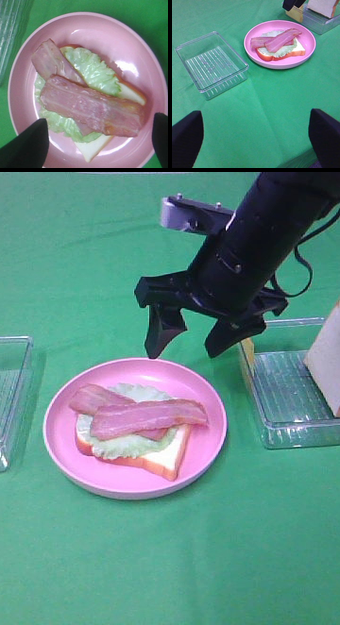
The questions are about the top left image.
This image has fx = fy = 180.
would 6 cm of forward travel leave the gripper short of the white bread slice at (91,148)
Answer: Yes.
